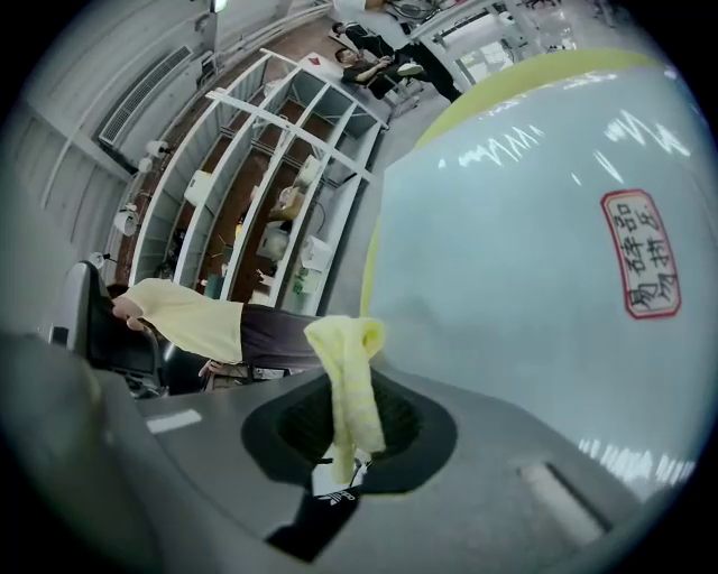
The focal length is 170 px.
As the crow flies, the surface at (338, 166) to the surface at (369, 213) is 1.1 metres.
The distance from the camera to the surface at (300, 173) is 1.4 metres.
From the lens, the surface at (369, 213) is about 1.6 metres away.
